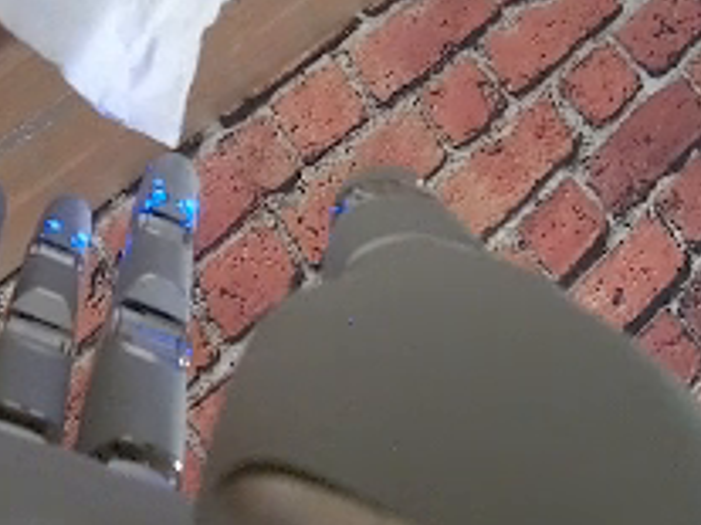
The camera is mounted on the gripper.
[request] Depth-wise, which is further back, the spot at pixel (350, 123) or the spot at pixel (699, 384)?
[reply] The spot at pixel (699, 384).
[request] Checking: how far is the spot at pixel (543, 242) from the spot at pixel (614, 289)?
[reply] ~7.6cm.
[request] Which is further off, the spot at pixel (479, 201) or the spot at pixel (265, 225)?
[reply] The spot at pixel (479, 201).
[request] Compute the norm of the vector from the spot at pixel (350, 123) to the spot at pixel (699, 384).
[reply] ~38.0cm.
